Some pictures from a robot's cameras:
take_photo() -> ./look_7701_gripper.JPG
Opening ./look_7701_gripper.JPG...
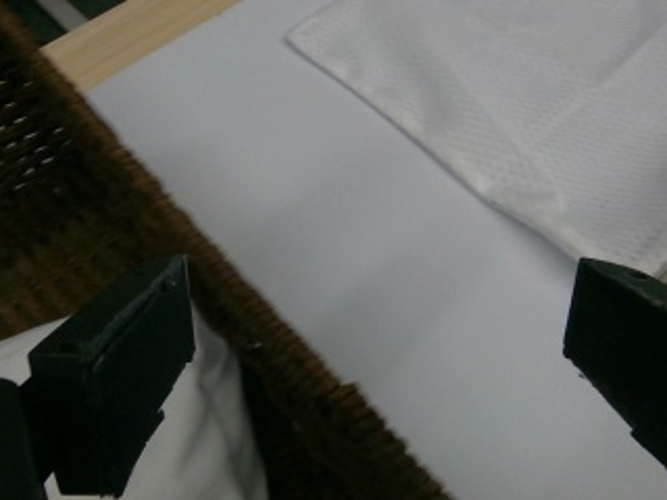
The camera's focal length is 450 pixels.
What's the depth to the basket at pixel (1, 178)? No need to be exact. Roughly 273 millimeters.
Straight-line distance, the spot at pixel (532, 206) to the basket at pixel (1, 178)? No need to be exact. The distance is about 326 millimeters.
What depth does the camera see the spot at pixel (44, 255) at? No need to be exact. Somewhere near 268 millimeters.
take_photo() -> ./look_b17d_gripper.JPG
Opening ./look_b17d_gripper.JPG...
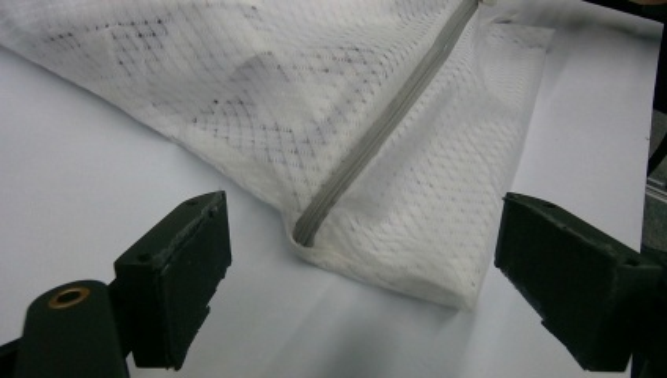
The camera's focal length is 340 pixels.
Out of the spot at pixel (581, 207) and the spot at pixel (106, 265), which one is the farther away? The spot at pixel (581, 207) is farther.
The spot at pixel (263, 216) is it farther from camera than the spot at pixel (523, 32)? nope
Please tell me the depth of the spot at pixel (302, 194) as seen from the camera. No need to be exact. 165 millimeters from the camera.
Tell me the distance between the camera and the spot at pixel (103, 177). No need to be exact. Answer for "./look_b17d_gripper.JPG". The spot at pixel (103, 177) sits about 181 millimeters away.
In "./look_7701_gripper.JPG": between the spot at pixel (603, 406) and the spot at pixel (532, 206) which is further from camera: I'd go with the spot at pixel (532, 206).
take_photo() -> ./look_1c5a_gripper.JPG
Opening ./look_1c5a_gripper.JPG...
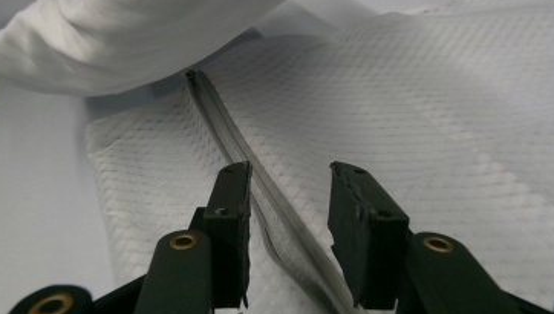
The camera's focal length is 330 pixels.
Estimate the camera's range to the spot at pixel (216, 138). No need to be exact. Maybe 183 millimeters.
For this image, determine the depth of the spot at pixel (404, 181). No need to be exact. It's roughly 163 millimeters from the lens.
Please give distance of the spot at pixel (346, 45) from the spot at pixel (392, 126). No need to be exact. About 85 millimeters.
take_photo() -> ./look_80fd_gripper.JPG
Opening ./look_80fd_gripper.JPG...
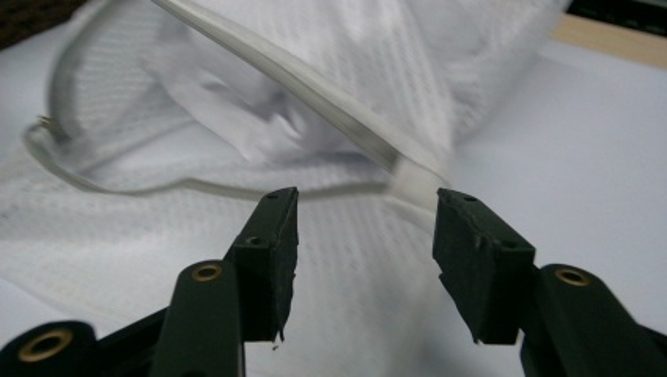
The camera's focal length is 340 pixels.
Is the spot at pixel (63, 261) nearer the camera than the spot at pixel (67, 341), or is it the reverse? Should be the spot at pixel (67, 341).
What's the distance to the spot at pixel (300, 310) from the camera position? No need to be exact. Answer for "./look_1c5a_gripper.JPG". Close to 129 millimeters.
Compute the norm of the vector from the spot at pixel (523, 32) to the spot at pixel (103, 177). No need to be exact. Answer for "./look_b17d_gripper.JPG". That's roughly 342 millimeters.
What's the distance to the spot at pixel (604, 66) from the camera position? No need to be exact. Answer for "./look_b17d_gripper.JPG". Close to 280 millimeters.
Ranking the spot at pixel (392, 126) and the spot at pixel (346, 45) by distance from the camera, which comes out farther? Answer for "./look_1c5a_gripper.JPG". The spot at pixel (346, 45) is farther.
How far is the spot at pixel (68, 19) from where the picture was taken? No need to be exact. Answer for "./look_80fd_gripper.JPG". Depth: 324 millimeters.
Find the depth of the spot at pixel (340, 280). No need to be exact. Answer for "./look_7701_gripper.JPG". I'd estimate 268 millimeters.
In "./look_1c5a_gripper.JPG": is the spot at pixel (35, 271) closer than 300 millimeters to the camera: yep
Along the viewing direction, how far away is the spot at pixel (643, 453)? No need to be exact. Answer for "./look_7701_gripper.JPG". Roughly 226 millimeters.
